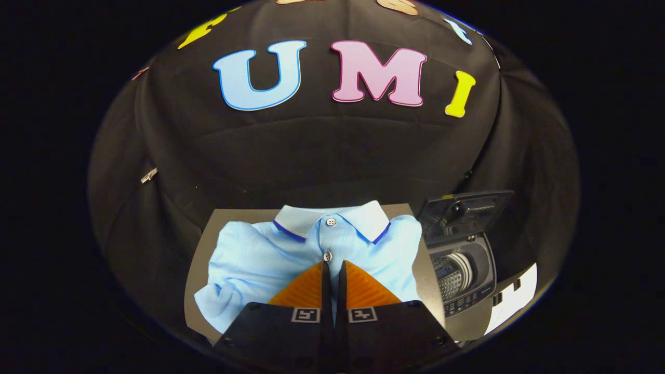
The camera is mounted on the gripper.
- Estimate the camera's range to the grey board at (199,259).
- 200 mm
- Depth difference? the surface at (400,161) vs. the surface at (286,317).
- 708 mm
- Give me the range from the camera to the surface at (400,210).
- 282 mm
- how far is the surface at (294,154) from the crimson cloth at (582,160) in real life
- Not in frame
